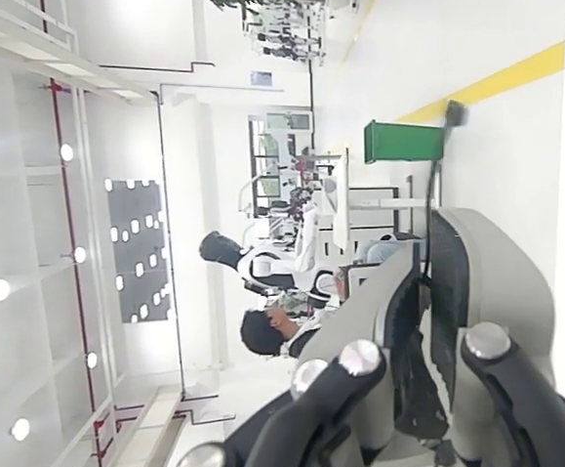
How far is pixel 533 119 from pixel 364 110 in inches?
123.18

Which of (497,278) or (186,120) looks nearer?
(497,278)

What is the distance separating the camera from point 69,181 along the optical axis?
6.974 meters

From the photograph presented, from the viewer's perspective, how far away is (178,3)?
23.060ft

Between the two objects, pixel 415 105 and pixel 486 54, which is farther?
pixel 415 105

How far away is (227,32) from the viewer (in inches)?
274.26

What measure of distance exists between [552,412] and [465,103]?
2435 mm

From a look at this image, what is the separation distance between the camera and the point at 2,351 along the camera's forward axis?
5.625m

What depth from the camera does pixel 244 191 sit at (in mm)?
6963

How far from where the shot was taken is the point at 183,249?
720.7 centimetres

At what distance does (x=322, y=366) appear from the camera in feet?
0.299

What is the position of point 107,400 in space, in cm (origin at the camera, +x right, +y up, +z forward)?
(-221.1, -229.4, 700.8)

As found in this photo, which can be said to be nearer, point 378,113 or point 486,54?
point 486,54

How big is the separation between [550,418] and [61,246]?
7183mm

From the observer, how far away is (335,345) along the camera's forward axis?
3.81 inches

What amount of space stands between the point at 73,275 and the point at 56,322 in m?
0.685

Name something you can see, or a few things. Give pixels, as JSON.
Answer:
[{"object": "thin black zip tie", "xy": [455, 113]}]

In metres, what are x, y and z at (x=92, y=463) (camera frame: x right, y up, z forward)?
(-2.273, -2.983, 6.666)
